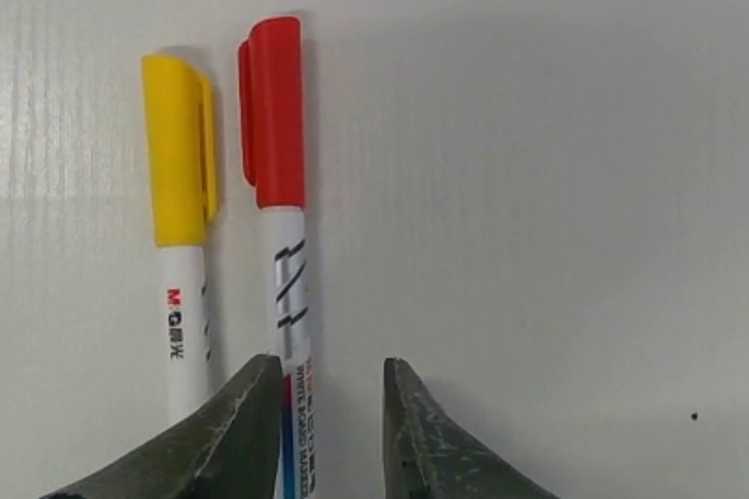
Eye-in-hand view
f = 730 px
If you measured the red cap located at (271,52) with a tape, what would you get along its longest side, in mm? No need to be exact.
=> ~41 millimetres.
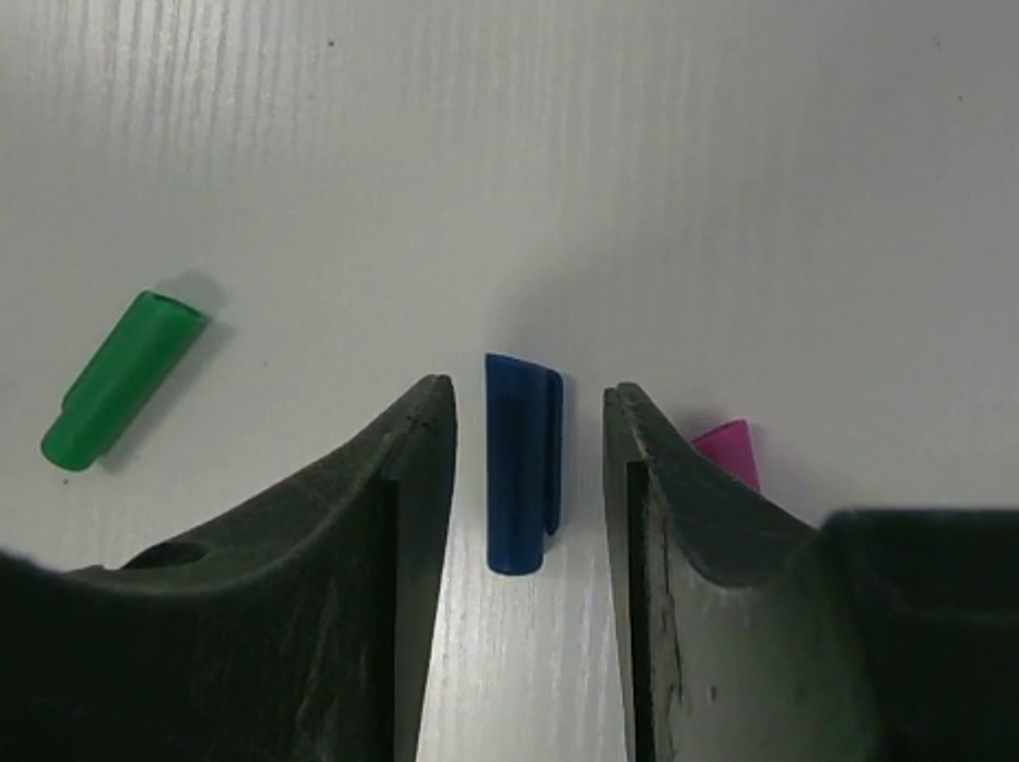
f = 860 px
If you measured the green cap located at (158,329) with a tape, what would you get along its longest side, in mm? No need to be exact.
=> ~42 millimetres.
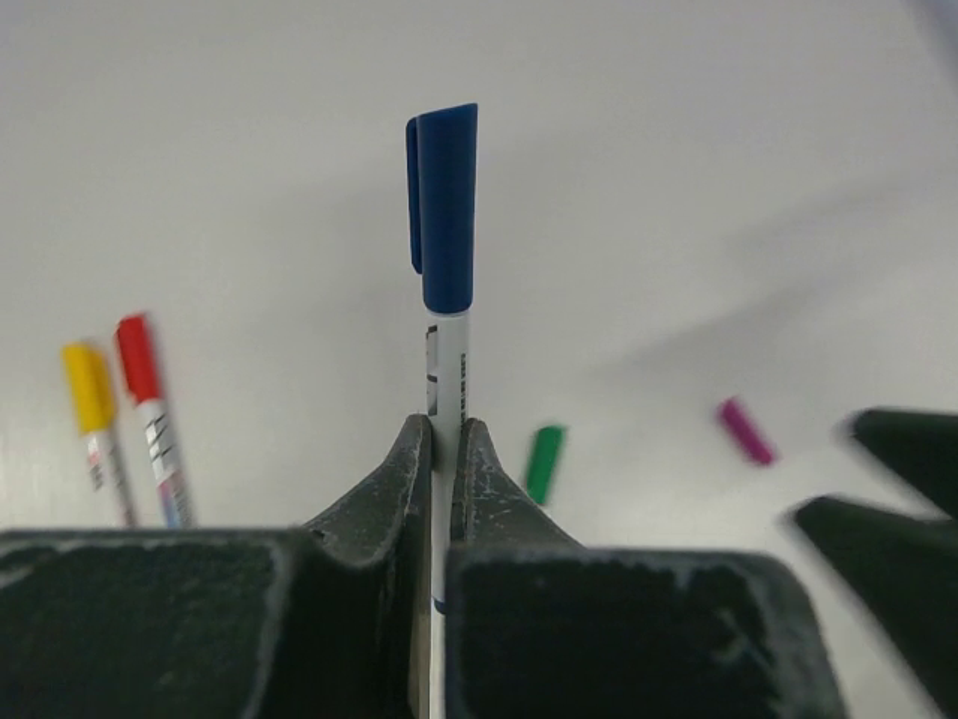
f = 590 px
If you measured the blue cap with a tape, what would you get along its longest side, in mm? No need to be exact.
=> ~39 millimetres.
